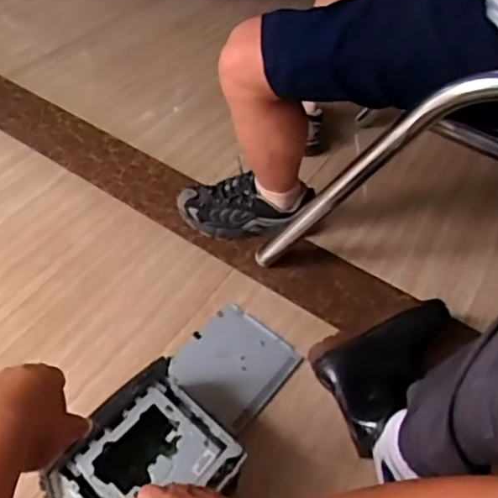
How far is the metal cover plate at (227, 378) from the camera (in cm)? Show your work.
Endpoints: (266, 326), (197, 403)
True size ≈ 16.7 cm
Size in the image = √((266 − 197)² + (403 − 326)²) = 103 px
Focal length ≈ 580 px
Depth = focal length × true size ÷ size in the image = 580 × 16.7 ÷ 103 = 94.0 cm
